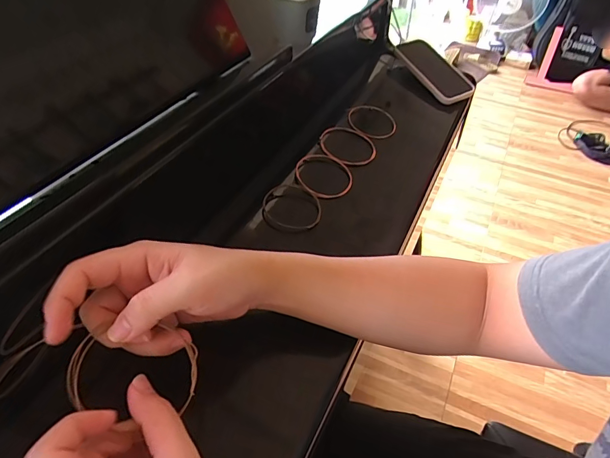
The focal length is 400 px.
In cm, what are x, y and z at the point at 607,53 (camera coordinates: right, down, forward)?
(156.4, -90.4, 198.0)

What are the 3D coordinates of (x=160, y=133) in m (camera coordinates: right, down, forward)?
(-0.124, -0.082, 0.357)

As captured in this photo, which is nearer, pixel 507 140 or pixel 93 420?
pixel 93 420

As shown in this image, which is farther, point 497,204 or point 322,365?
point 497,204

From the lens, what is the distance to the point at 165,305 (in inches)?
9.57

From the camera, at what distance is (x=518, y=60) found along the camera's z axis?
2240 millimetres

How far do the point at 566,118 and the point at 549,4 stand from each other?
2.333 ft

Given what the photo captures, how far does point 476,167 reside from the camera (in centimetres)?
167.6

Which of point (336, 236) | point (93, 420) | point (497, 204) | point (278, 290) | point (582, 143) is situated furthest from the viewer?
point (582, 143)

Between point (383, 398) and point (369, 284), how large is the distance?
855 millimetres

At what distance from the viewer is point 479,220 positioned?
4.918ft

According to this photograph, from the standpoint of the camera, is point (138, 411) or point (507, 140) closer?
point (138, 411)

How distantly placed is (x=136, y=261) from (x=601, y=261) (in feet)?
1.051

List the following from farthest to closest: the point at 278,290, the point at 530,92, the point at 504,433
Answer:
the point at 530,92, the point at 504,433, the point at 278,290

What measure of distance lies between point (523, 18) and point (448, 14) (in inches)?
16.32

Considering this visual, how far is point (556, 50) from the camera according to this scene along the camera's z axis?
2095 millimetres

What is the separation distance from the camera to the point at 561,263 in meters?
0.308

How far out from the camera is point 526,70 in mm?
2214

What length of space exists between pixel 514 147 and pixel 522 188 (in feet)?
0.948

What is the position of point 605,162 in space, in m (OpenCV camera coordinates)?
(1.355, -0.299, 1.726)

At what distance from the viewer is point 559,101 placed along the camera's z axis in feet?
6.732

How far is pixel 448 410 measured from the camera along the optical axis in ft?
3.417

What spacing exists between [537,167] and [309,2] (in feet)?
5.030
